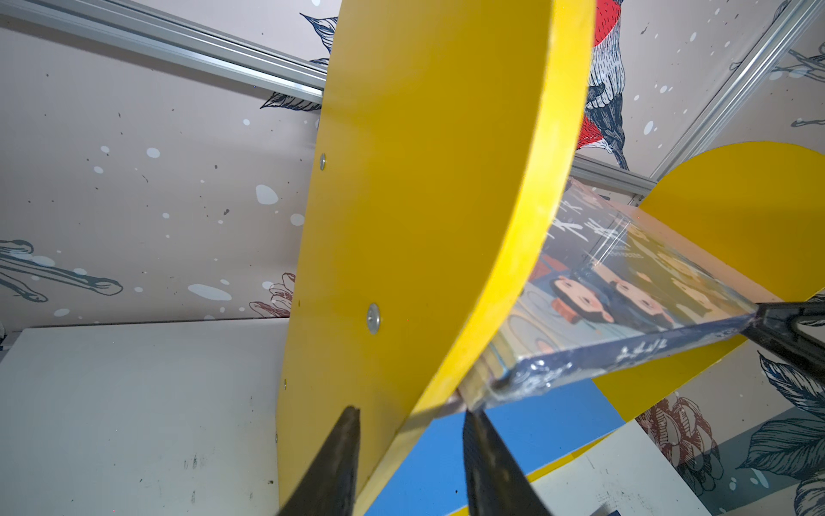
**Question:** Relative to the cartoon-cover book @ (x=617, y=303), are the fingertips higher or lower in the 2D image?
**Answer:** lower

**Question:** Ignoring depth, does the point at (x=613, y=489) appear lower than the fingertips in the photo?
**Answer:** yes

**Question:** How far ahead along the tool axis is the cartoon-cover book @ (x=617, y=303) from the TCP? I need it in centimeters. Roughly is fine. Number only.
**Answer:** 5

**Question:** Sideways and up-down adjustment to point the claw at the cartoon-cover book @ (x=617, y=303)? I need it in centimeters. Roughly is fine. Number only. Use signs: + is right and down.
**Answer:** (10, -1)

